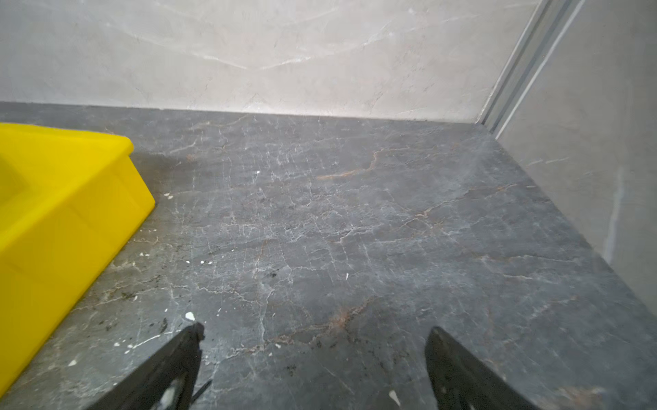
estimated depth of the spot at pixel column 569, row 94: 31.3 cm
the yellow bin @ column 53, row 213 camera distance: 15.9 cm
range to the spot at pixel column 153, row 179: 29.1 cm
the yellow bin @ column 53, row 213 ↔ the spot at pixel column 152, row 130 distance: 26.1 cm
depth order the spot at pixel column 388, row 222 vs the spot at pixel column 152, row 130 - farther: the spot at pixel column 152, row 130
